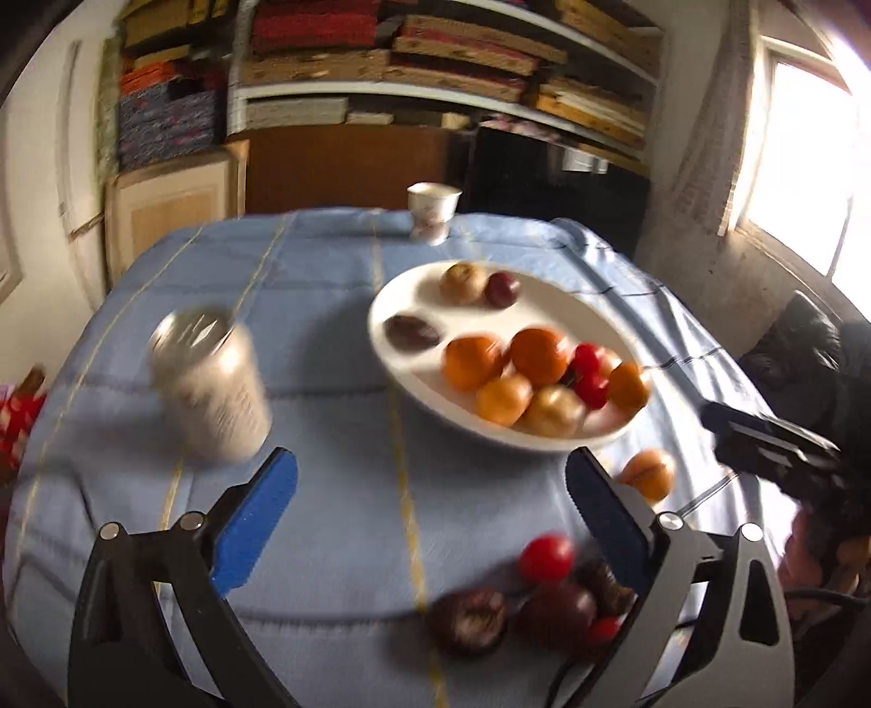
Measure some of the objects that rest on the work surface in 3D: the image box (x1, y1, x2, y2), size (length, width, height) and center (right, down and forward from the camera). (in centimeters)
1. silver beverage can: [150, 308, 272, 462], [6.1, 5.4, 8.8], [-13.2, 2.5, 17.1] cm

